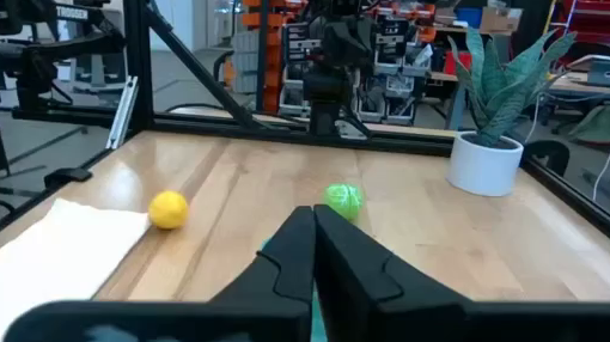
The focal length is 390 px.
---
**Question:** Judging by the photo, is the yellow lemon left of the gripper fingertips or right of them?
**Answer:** left

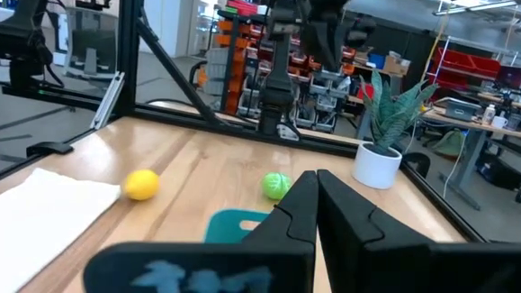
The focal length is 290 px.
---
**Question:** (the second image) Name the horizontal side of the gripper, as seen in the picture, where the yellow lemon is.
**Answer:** left

